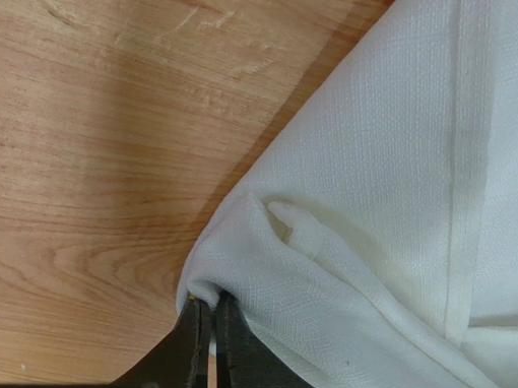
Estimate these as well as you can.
Tell me how far the end effector's fingertips are from the white napkin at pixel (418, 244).
Answer: 7.4 cm
